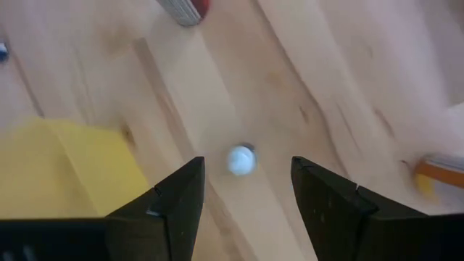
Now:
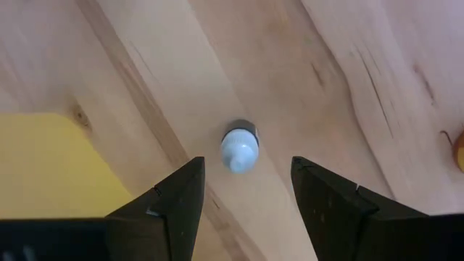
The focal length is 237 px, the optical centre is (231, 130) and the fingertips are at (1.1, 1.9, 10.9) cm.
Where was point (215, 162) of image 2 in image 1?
[223, 173]
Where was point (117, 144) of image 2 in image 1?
[151, 157]
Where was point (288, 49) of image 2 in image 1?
[281, 95]
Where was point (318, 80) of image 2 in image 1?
[304, 118]
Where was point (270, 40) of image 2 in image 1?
[268, 88]
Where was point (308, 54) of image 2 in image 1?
[296, 100]
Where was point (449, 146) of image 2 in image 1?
[409, 172]
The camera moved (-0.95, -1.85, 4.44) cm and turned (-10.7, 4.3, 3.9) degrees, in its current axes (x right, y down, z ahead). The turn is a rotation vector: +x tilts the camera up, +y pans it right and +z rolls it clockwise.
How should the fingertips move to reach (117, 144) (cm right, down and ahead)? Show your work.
In image 1: (151, 157)
Lens distortion: small
Corrected for the turn = (151, 157) rotated by (10.7, -4.3, -3.9) degrees = (132, 119)
Parallax in y = 119 - 144 = -25 px
Pixels from centre = 119 - 130 = -11 px
Depth = (focal length × move down - pixels from centre × move ahead) / parallax = (237 × (-1.85) - (-11) × 4.44) / (-25) = (-438.45 - (-48.84)) / (-25) = -389.61 / (-25) = 15.6 cm
Right of the camera = (x - centre x) × depth / focal length = (117 - 231) × 15.6 / 237 = -7.5 cm
Down from the camera = (y - centre y) × depth / focal length = (144 - 130) × 15.6 / 237 = 0.9 cm
From the fingertips = (right, down, depth) - fingertips = (-7.5, 0.9, 15.6) - (1.1, 1.9, 10.9) = (-8.6, -1.0, 4.7) cm
Between the fingers? no
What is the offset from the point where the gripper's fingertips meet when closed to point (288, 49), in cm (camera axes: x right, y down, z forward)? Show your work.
In image 1: (281, 95)
Lens distortion: small
Corrected for the turn = (281, 95) rotated by (10.7, -4.3, -3.9) degrees = (260, 46)
Parallax in x = 260 - 288 = -28 px
Pixels from centre = 260 - 231 = 29 px
Depth = (focal length × move right - pixels from centre × move ahead) / parallax = (237 × (-0.95) - 29 × 4.44) / (-28) = (-225.15 - 128.76) / (-28) = -353.91 / (-28) = 12.6 cm
Right of the camera = (x - centre x) × depth / focal length = (288 - 231) × 12.6 / 237 = 3.0 cm
Down from the camera = (y - centre y) × depth / focal length = (49 - 130) × 12.6 / 237 = -4.3 cm
From the fingertips = (right, down, depth) - fingertips = (3.0, -4.3, 12.6) - (1.1, 1.9, 10.9) = (1.9, -6.2, 1.7) cm
Between the fingers? no
